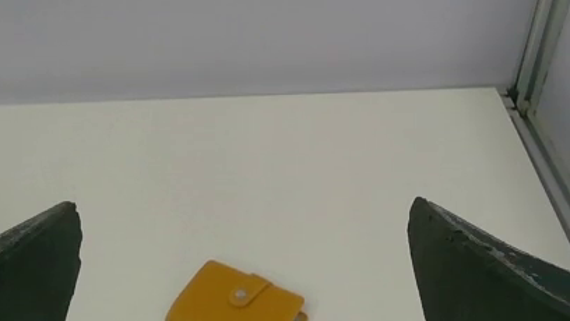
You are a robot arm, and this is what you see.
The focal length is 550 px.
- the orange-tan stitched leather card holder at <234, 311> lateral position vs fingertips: left 18 mm
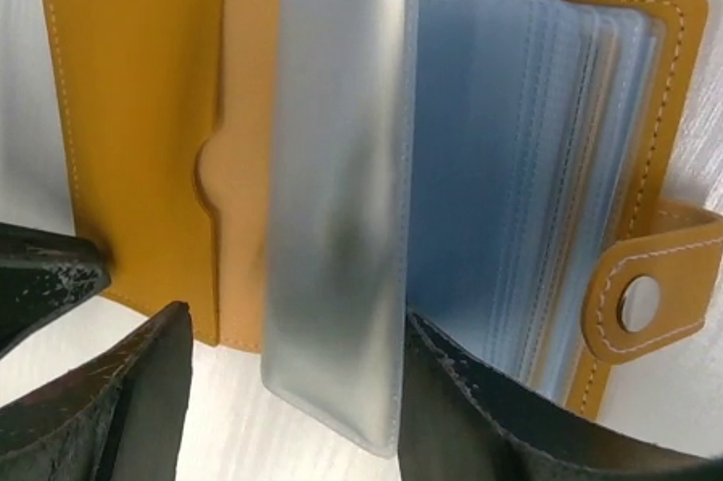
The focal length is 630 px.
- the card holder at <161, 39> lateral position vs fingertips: left 33 mm
